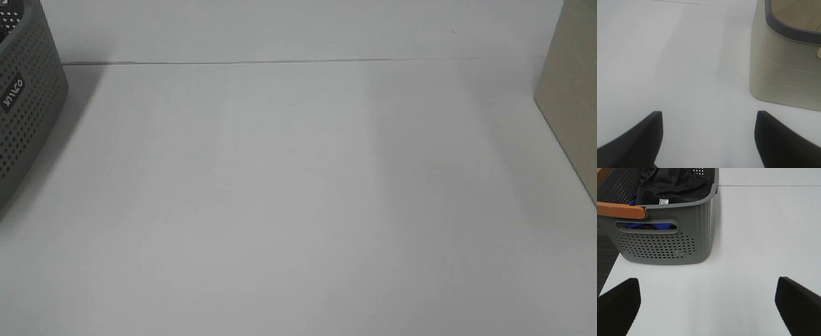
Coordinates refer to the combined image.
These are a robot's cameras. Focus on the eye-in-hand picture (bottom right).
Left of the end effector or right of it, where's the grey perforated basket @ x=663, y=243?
left
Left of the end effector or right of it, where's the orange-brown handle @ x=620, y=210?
left
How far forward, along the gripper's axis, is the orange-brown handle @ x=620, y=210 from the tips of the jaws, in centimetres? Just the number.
19.8
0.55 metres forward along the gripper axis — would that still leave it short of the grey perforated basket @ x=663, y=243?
no
